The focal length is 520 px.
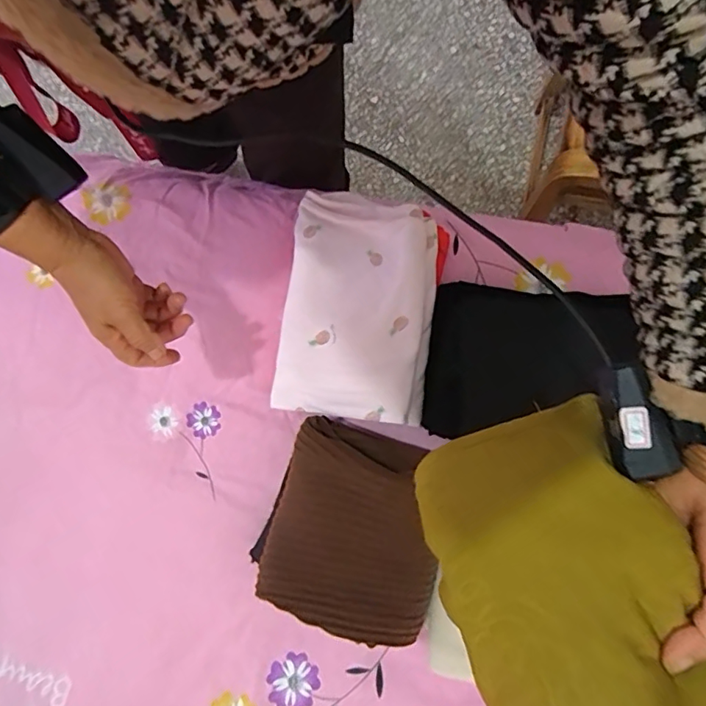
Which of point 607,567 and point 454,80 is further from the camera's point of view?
point 454,80

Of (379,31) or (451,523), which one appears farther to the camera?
(379,31)

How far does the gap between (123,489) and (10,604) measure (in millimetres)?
192

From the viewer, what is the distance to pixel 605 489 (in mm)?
308

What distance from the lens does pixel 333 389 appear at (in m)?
0.60

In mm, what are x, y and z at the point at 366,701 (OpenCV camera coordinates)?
(16, 405, 608)

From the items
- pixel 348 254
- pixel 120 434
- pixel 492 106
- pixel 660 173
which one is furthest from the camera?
pixel 492 106

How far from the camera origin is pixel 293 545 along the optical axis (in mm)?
555

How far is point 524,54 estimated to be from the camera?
1198 mm

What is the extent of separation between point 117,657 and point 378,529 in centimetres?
39.2

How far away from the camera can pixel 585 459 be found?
323mm

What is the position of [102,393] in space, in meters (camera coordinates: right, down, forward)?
(-0.339, 0.055, 0.709)

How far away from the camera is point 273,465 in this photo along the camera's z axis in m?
0.68

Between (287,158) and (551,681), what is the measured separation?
0.74 meters

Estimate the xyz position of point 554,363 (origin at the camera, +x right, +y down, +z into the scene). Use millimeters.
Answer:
(222, 12, 576)

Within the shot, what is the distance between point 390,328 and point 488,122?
2.881ft

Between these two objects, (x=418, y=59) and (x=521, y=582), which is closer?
(x=521, y=582)

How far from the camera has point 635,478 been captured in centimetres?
31.5

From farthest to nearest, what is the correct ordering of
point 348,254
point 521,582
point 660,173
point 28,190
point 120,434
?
point 120,434, point 348,254, point 28,190, point 521,582, point 660,173

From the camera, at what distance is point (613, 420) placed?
0.32 meters

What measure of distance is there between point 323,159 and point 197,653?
69.8 centimetres

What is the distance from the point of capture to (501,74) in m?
1.23

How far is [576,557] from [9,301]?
761 millimetres
